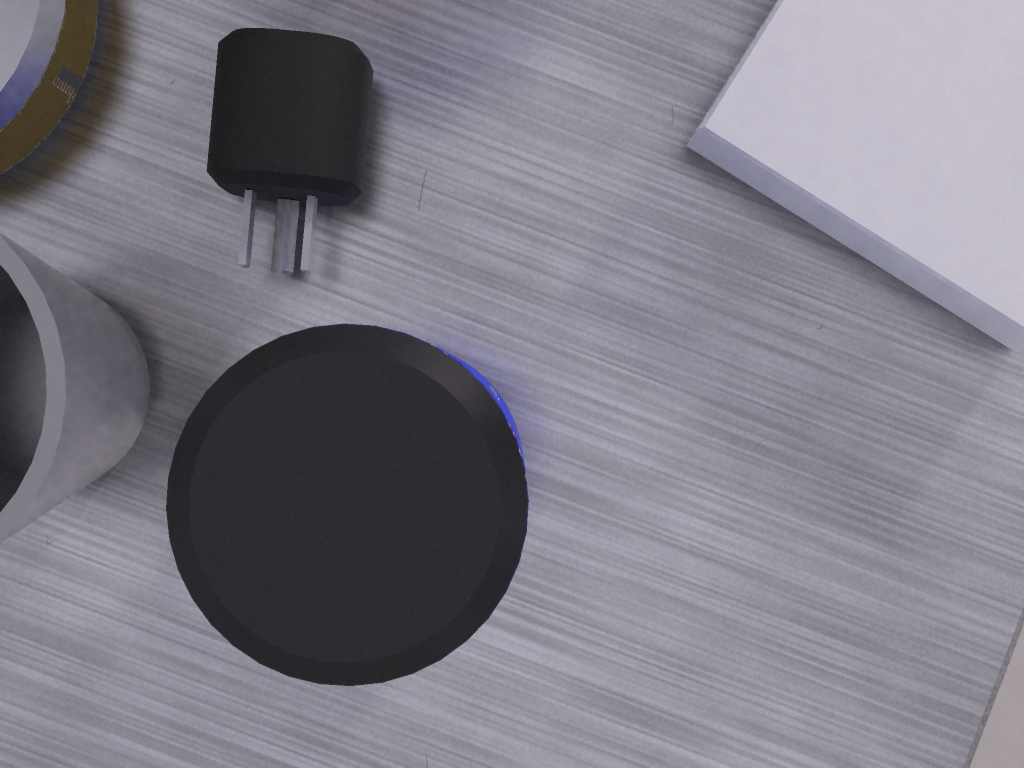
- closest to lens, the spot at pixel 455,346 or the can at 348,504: can at 348,504
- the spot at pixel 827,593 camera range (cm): 39.2
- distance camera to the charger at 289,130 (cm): 35.4
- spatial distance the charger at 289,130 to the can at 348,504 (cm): 11.9
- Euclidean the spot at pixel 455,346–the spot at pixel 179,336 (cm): 6.0
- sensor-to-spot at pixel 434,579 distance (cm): 25.8
